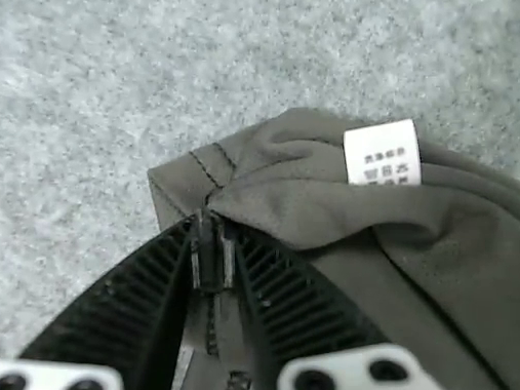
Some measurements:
### how wide would u say the white label seen at (383, 153) is
Report lengths in cm.
1.8

### What distance is the white label seen at (383, 153) from the camera at in cm?
11.7

